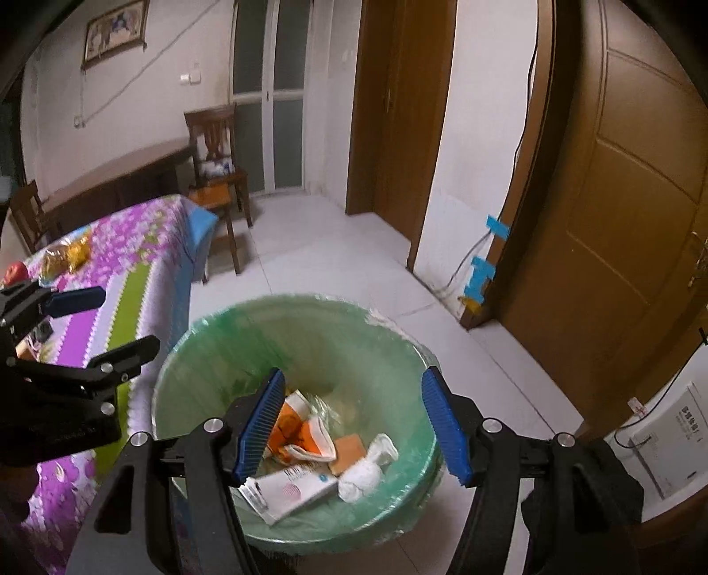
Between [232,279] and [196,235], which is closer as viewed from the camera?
[196,235]

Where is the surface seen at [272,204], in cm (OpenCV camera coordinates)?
(-73.2, -88.8, 227.5)

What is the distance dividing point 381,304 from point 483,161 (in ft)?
2.789

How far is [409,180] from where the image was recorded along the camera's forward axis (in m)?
1.688

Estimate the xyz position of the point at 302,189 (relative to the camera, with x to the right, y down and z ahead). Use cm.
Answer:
(-50.4, -112.5, 249.9)

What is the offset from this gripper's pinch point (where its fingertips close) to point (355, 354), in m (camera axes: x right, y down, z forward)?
(0.001, 0.021, 0.170)

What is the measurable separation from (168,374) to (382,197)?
208.0cm

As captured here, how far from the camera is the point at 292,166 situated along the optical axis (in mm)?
2323

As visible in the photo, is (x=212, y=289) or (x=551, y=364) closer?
(x=551, y=364)

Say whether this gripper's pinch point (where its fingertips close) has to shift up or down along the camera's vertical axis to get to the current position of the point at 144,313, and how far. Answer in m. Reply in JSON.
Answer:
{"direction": "up", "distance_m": 0.024}

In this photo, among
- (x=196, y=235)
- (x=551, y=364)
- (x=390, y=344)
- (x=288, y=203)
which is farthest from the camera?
(x=288, y=203)

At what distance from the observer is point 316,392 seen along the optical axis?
364 mm

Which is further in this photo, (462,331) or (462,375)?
(462,331)

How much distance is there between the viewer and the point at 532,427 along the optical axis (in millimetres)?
881

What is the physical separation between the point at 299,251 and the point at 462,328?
1.088 meters

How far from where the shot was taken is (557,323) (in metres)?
0.993

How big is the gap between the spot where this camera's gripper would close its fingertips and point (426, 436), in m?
0.108

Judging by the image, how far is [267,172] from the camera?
2259 millimetres

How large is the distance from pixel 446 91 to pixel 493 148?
38.4 centimetres

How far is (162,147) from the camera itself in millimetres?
1221

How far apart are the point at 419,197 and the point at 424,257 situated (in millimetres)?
475

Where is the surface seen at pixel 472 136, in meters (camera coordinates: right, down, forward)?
(0.506, -0.705, 0.916)

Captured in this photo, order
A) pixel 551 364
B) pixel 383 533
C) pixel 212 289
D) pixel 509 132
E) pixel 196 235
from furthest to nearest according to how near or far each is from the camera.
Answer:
pixel 212 289 > pixel 551 364 > pixel 509 132 > pixel 196 235 > pixel 383 533

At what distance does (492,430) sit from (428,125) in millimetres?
1731

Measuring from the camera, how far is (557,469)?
1.94 inches

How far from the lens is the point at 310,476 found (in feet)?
0.845

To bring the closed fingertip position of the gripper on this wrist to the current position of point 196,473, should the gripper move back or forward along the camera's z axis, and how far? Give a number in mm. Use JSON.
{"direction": "back", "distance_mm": 78}
